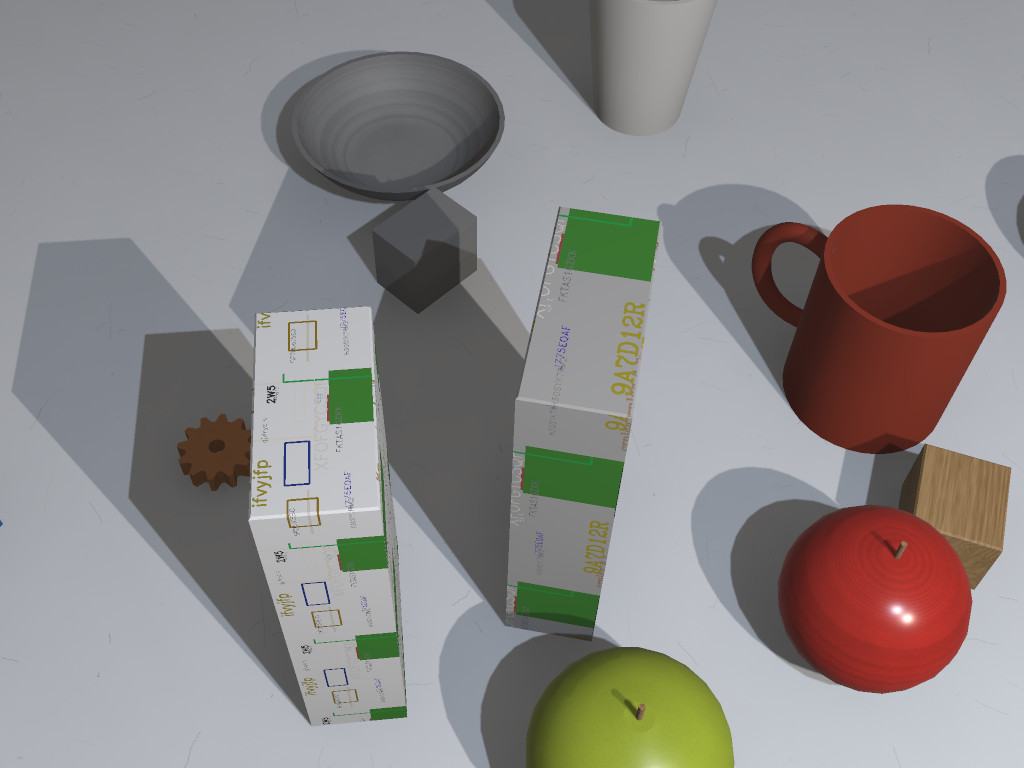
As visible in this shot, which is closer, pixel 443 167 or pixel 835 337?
pixel 835 337

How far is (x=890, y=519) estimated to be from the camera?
19.23 inches

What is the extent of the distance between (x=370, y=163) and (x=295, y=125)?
0.164 ft

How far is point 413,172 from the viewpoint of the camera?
0.701 m

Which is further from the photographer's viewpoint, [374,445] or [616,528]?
[616,528]

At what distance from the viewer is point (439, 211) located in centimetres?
62.9

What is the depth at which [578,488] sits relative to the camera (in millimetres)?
427

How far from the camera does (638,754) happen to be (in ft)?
1.387

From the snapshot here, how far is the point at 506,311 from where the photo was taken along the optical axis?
64.3 centimetres

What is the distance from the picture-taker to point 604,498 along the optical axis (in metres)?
0.430

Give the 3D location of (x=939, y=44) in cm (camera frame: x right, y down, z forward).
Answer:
(28.9, -22.9, 79.3)

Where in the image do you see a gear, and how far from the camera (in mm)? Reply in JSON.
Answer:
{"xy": [206, 447], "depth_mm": 572}

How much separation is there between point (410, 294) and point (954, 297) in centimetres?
27.9

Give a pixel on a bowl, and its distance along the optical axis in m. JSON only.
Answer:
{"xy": [398, 124], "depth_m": 0.726}

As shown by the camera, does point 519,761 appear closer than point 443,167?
Yes

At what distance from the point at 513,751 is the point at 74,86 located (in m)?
0.509

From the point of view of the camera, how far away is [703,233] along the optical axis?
682mm

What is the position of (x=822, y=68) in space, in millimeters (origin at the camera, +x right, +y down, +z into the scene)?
(205, -208, 775)

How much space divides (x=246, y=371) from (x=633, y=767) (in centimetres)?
30.2
